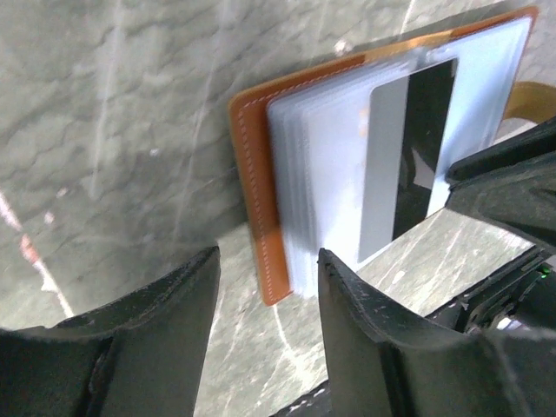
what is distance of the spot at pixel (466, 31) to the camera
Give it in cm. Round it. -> 16
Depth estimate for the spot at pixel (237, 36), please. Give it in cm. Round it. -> 11
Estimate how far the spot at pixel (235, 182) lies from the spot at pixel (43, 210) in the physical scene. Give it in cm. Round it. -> 6
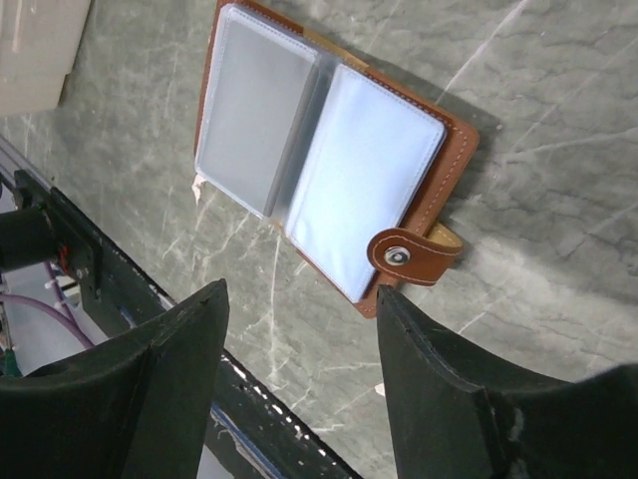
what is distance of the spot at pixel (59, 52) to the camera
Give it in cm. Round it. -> 34
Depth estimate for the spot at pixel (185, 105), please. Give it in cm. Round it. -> 28
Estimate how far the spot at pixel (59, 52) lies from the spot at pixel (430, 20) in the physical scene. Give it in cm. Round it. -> 31
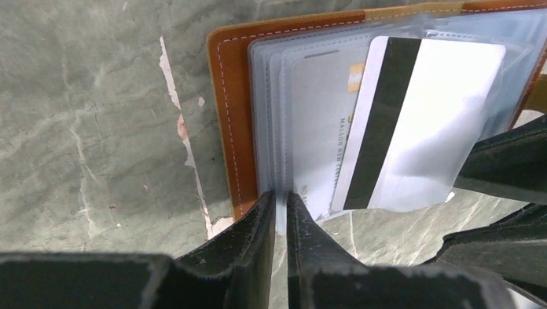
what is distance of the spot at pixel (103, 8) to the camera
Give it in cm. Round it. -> 10
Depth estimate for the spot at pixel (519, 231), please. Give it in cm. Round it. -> 11
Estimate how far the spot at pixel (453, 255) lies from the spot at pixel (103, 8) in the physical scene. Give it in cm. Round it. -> 14
